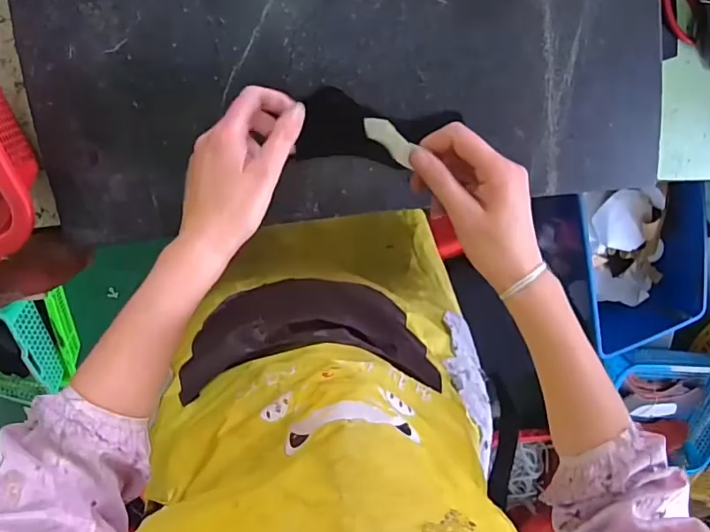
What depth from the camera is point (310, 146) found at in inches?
17.99

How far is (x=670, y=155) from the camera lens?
0.51 metres

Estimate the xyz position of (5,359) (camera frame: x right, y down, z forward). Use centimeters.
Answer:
(-90.2, 24.9, 118.8)

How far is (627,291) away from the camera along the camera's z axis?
103.9 cm

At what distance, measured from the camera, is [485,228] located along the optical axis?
36.7 cm

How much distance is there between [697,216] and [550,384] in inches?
28.90

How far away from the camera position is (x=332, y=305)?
1.539 ft

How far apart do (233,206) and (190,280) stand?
5.6 centimetres

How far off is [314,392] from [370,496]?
0.348 ft

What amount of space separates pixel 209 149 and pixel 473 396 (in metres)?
0.33

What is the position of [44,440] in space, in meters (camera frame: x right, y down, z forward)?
(-0.183, 0.106, 0.275)

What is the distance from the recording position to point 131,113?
1.411ft

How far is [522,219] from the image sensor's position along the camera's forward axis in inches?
14.79

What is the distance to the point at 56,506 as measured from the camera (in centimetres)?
24.4

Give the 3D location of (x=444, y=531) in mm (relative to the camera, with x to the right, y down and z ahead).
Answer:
(42, 117, 218)

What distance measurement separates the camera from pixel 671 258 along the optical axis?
998 mm
